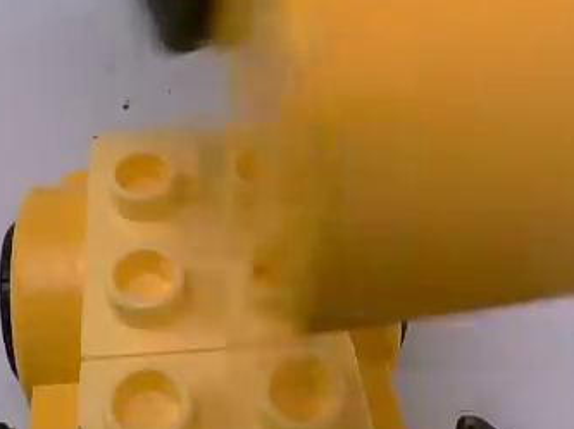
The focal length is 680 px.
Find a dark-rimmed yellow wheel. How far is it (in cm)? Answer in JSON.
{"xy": [45, 285], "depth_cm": 8.6}
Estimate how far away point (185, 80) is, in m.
0.165
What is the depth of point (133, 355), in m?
0.072
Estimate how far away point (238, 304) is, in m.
0.076
